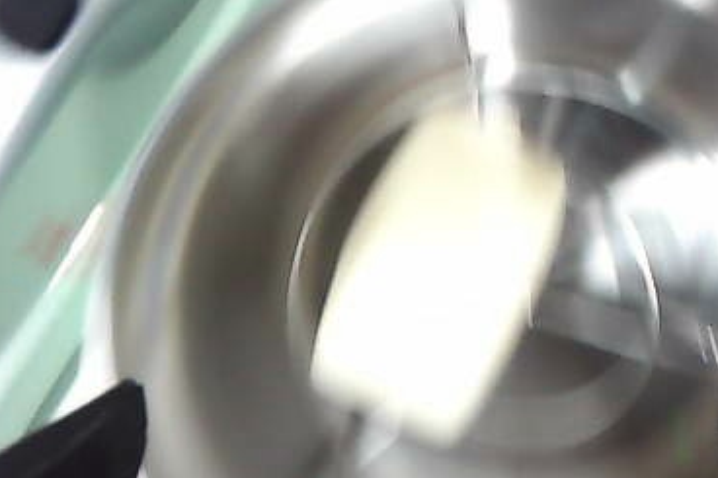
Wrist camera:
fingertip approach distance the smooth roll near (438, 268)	5.2 centimeters
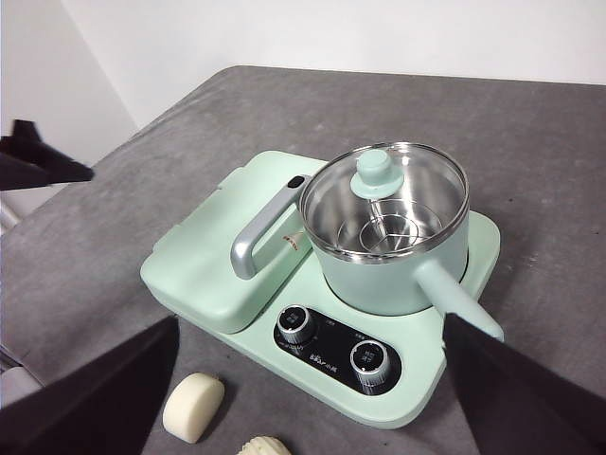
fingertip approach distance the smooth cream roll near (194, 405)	22.1 centimeters
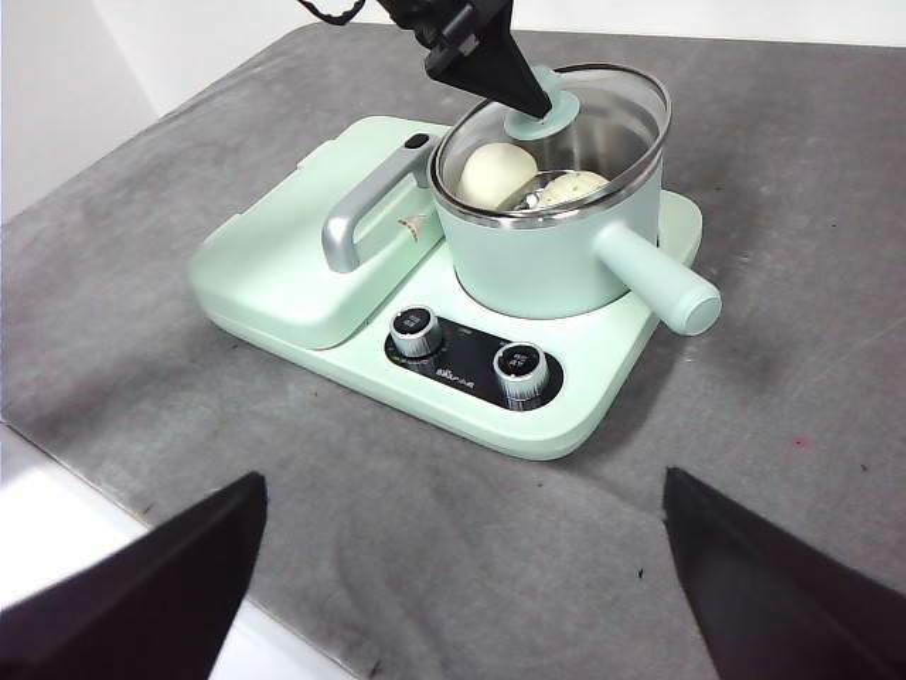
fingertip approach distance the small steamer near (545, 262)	28.6 centimeters
